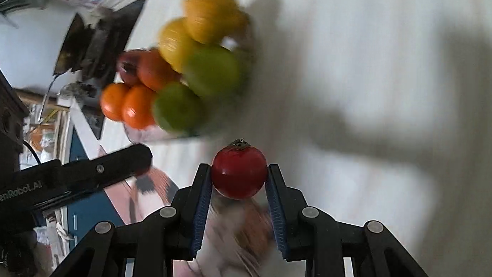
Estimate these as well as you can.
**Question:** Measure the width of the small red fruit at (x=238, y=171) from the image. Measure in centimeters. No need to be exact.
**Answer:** 3

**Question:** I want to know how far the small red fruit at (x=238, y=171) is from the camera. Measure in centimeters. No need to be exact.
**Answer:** 11

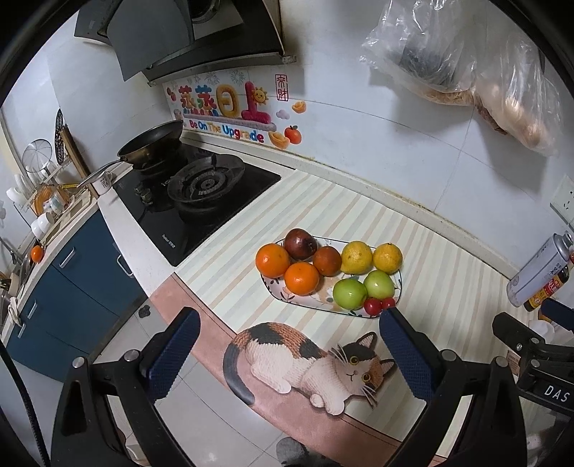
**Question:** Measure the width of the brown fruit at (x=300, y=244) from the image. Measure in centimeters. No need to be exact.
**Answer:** 6

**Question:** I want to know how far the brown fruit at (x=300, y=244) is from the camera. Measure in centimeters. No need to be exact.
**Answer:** 41

